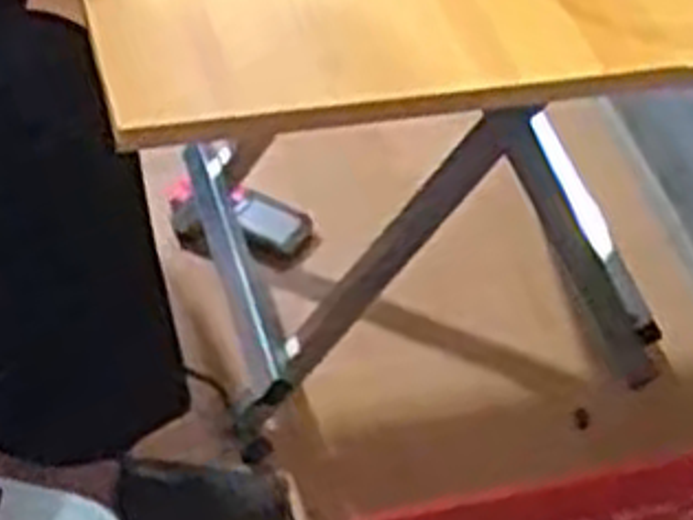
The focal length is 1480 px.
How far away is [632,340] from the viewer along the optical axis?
4.129 feet

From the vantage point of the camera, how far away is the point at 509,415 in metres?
1.26

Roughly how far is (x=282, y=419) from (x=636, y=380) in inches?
12.08

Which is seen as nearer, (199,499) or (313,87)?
(313,87)

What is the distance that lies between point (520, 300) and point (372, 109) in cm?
59.4

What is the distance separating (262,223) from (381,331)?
0.609ft

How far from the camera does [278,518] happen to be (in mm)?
1138

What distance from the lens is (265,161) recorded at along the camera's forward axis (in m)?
1.36

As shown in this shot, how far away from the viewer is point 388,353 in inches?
49.35

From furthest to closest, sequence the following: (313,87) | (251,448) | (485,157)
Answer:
(251,448) > (485,157) > (313,87)

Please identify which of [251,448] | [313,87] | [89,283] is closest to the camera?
[313,87]

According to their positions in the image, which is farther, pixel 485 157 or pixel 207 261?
pixel 207 261

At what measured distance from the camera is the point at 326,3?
2.600 ft

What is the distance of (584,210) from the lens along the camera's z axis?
4.316 feet

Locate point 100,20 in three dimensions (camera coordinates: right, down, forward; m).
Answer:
(-0.131, -0.128, 0.796)

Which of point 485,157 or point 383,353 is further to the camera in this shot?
point 383,353

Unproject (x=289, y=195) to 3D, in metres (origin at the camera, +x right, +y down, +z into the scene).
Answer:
(-0.053, -0.060, 1.371)

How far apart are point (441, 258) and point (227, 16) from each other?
615 mm

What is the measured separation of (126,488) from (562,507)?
0.34 m

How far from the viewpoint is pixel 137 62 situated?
754mm

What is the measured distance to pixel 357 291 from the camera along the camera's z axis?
3.824 feet

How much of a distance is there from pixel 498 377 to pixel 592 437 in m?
0.10

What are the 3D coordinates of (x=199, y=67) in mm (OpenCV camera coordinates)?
(-72, -95, 730)
